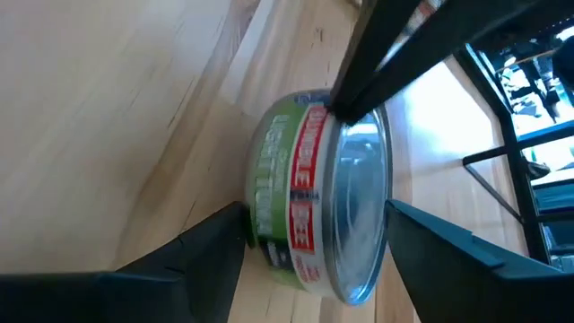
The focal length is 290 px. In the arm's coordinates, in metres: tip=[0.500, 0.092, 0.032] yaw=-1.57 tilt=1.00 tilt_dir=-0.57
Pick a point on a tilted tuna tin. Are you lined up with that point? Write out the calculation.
Tilted tuna tin: at (318, 197)
Spot straight below the gripper: (321, 210)
Error right in the image ≈ -0.021 m
Error up in the image ≈ -0.004 m
Image right, in the arm's axes = (cos(yaw), sin(yaw)) = (cos(-1.57), sin(-1.57)) = (0.001, -1.000)
Image up, in the arm's axes = (-sin(yaw), cos(yaw)) = (1.000, 0.001)
Move = error right × image right + error up × image up = -0.021 × (0.001, -1.000) + (-0.004) × (1.000, 0.001) = (-0.004, 0.021) m
New position = tip + move = (0.500, 0.092) + (-0.004, 0.021) = (0.496, 0.113) m
Distance to move = √((-0.004)² + 0.021²) = 0.021 m
Lined up (within 0.02 m)? 0.021 ≥ 0.02, so no
